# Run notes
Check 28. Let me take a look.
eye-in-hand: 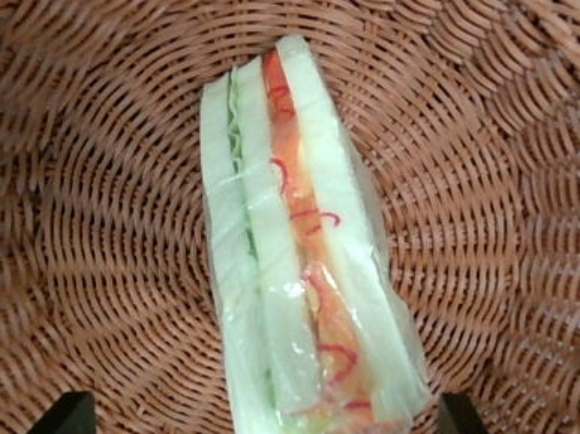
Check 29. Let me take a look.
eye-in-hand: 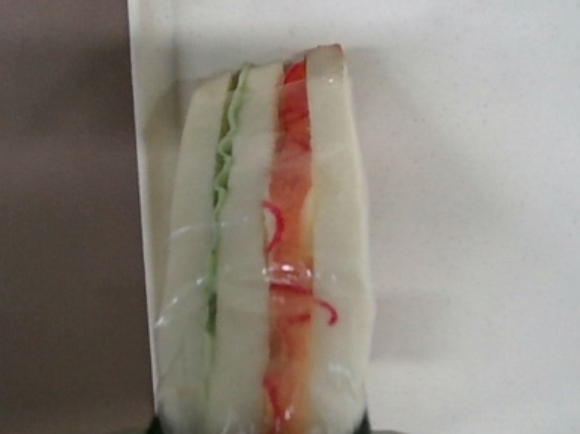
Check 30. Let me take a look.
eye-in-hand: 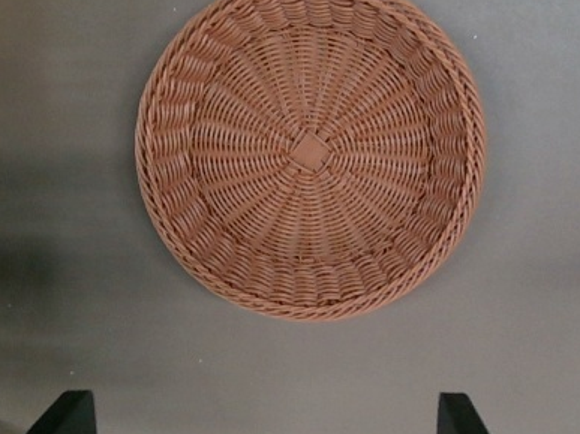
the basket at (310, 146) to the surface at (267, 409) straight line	0.282 m
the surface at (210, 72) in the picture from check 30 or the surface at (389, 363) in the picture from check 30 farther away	the surface at (389, 363) in the picture from check 30
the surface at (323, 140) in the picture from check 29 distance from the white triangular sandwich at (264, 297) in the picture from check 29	0.048 m
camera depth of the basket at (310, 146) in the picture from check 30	0.523 m
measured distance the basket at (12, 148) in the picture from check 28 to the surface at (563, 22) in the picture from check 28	0.218 m
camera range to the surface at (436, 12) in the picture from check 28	0.221 m
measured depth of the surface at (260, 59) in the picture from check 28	0.226 m
